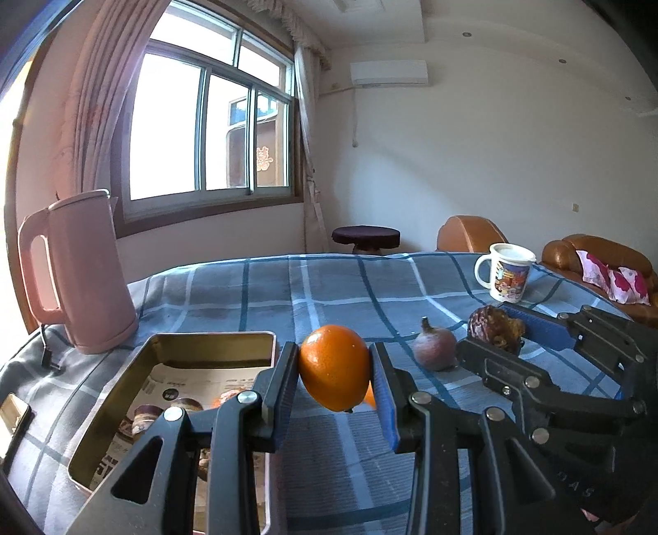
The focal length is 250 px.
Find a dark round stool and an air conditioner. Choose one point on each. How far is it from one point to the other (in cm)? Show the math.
Dark round stool: pixel (366, 238), depth: about 209.3 cm
Air conditioner: pixel (389, 73), depth: about 179.6 cm
Offset in the image plane: about 170.5 cm
Depth offset = 209.3 - 179.6 = 29.7 cm
Total distance = sqrt(offset in the image plane^2 + depth offset^2) = sqrt(170.5^2 + 29.7^2) = 173.1 cm
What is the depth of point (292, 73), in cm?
184.2
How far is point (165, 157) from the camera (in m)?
1.020
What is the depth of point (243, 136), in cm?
159.9
